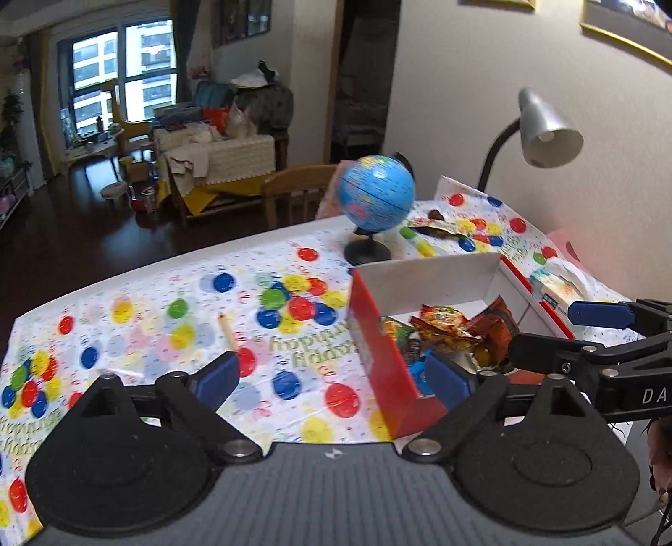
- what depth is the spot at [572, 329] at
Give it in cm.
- The spot at [572, 329] sits about 45.8 cm away.
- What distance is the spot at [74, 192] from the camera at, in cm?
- 253.1 cm, roughly.
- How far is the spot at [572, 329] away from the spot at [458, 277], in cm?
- I get 25.9 cm.
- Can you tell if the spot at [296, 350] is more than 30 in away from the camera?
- no
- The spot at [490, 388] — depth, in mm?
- That's 84 mm.
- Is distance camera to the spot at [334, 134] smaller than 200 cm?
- no
